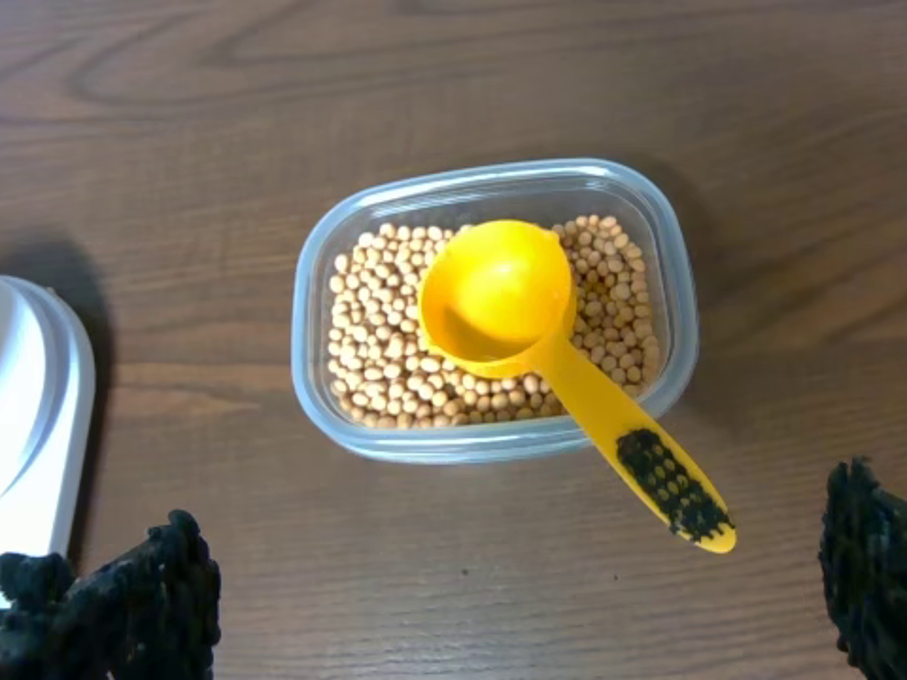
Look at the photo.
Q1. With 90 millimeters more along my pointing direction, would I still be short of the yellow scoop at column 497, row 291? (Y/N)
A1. Y

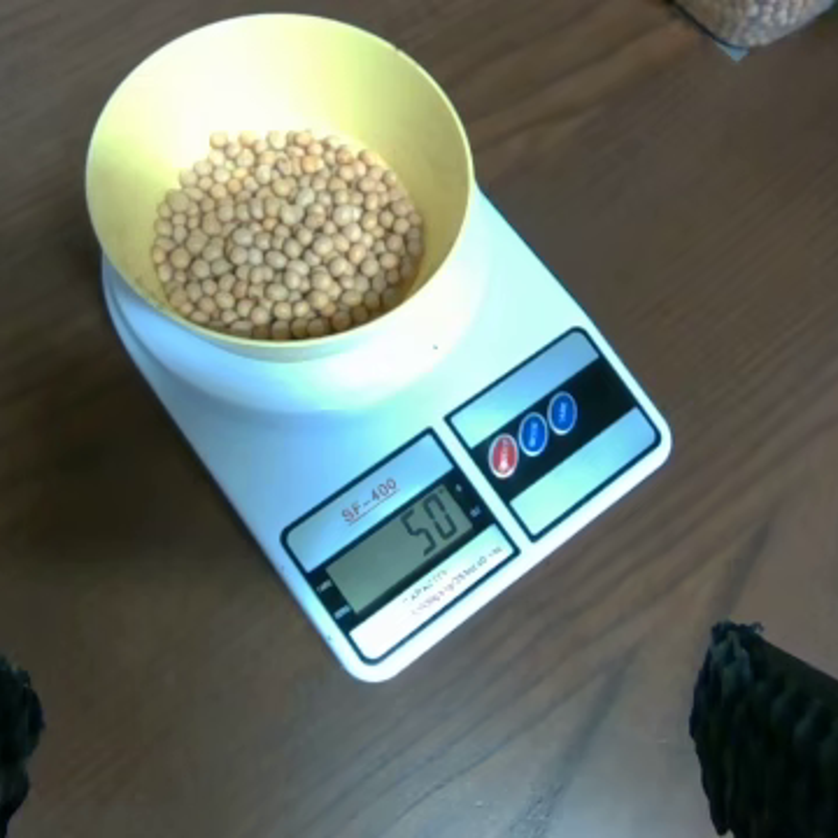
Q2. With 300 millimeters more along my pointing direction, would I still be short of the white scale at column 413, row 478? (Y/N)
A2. N

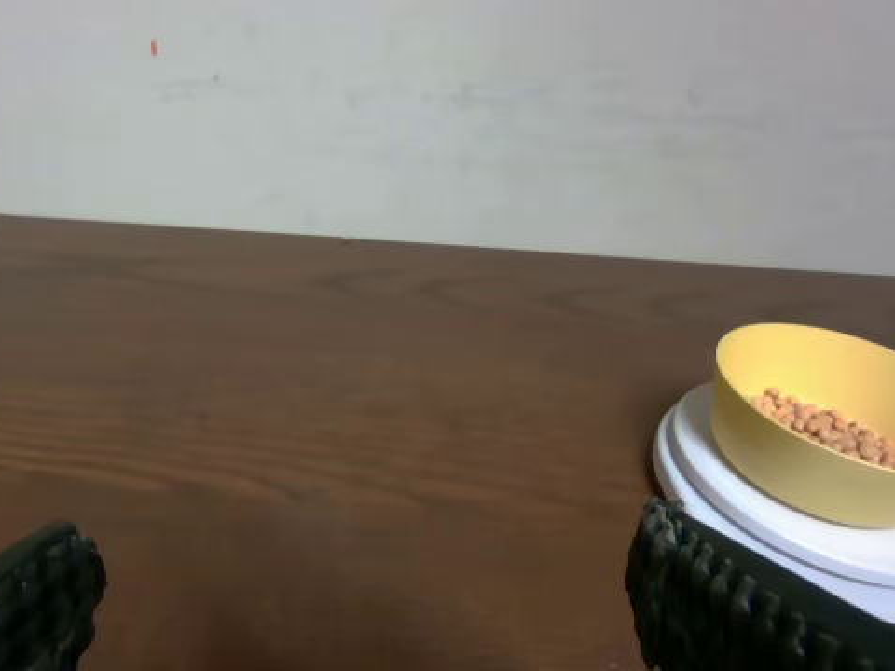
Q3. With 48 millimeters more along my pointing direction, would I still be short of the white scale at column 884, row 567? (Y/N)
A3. Y

